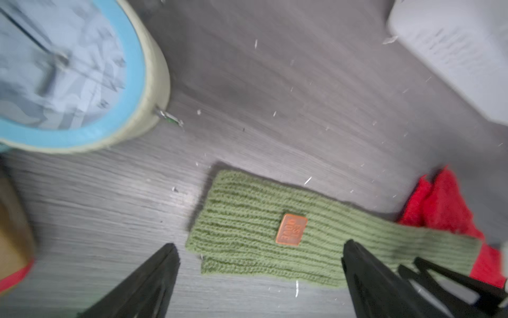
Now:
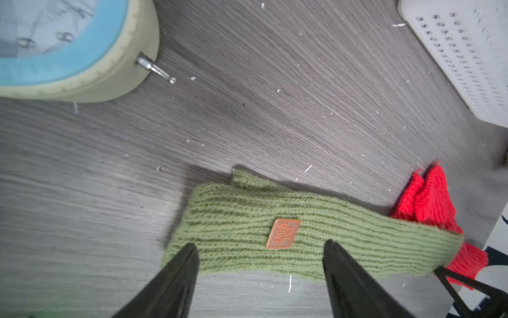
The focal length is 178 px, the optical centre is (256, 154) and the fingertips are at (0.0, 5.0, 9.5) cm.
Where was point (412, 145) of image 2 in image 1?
[415, 151]
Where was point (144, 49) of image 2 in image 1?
[158, 101]
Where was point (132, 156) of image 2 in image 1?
[152, 180]
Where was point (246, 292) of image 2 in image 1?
[255, 295]
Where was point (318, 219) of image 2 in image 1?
[322, 220]
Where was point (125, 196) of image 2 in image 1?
[147, 213]
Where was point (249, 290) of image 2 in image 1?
[257, 293]
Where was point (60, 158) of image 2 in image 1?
[97, 185]
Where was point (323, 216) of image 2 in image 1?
[327, 218]
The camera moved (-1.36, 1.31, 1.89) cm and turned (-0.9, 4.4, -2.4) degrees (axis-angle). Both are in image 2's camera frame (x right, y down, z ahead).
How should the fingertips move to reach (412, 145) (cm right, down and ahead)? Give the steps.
Same point in image 1: (415, 151)
Lens distortion: small
Without the rotation = (415, 151) rotated by (0.9, -4.4, 2.4) degrees = (392, 154)
Shift in x = 392 − 412 = -20 px
Pixels from centre = 392 − 256 = 136 px
Depth = (focal length × move right − pixels from centre × move ahead) ÷ shift = (178 × (-1.36) − 136 × 1.89) ÷ (-20) = (-242.08 − 257.04) ÷ (-20) = -499.12 ÷ (-20) = 25.0 cm
Right of the camera ≈ 21.9 cm
Down from the camera ≈ -1.1 cm
From the fingertips = (right, down, depth) − fingertips = (21.9, -1.1, 25.0) − (0.0, 5.0, 9.5) = (21.9, -6.1, 15.5) cm
Between the fingers? no
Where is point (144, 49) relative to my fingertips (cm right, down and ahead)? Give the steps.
Same point in image 1: (158, 101)
Lens distortion: small
Without the rotation = (158, 101) rotated by (0.9, -4.4, 2.4) degrees = (141, 91)
Shift in y = 91 − 49 = 42 px
Pixels from centre = 91 − 154 = -63 px
Depth = (focal length × move down − pixels from centre × move ahead) ÷ shift = (178 × 1.31 − (-63) × 1.89) ÷ 42 = (233.18 − (-119.07)) ÷ 42 = 352.25 ÷ 42 = 8.4 cm
Right of the camera ≈ -5.3 cm
Down from the camera ≈ -4.6 cm
From the fingertips = (right, down, depth) − fingertips = (-5.3, -4.6, 8.4) − (0.0, 5.0, 9.5) = (-5.3, -9.6, -1.1) cm
Between the fingers? no
